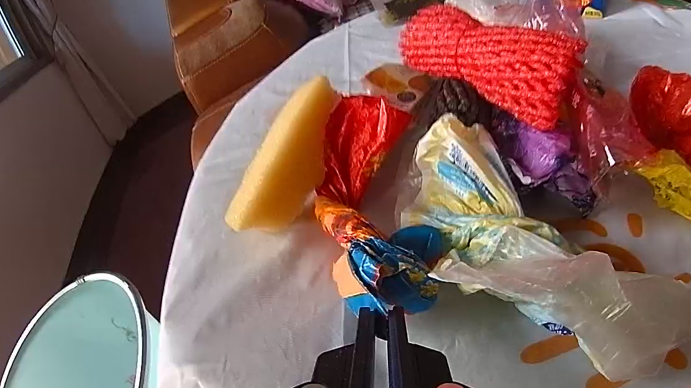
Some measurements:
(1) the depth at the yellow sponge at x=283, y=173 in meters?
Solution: Approximately 0.177 meters.
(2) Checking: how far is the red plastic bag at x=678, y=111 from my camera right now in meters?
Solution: Approximately 0.141 meters.
